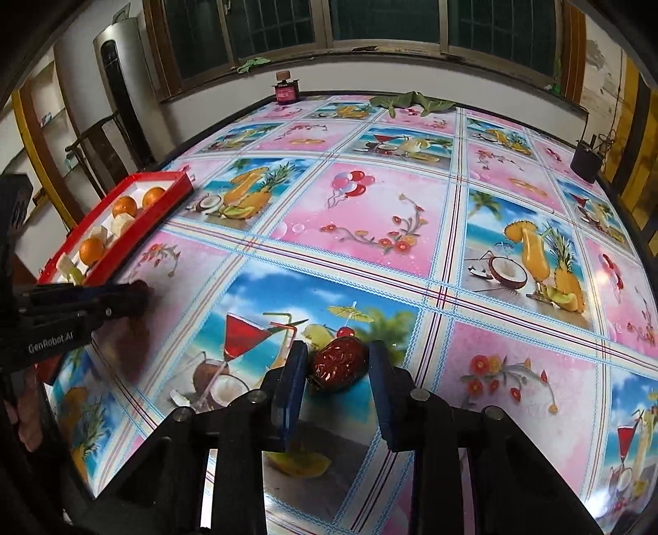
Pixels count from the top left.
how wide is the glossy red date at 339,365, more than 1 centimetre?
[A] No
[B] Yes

B

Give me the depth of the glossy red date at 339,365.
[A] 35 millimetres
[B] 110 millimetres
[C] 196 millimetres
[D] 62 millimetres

B

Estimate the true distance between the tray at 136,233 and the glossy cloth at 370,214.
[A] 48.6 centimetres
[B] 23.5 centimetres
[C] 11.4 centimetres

B

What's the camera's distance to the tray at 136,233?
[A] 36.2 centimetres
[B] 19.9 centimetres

B

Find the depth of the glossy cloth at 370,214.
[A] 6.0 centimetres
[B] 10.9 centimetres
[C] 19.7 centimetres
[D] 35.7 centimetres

C

